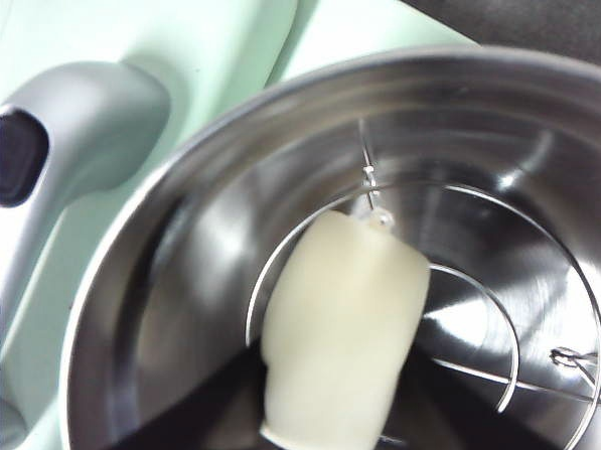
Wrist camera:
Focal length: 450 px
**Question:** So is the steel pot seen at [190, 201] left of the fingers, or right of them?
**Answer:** I'd say left.

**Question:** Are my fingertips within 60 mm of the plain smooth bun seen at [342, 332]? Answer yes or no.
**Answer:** Yes.

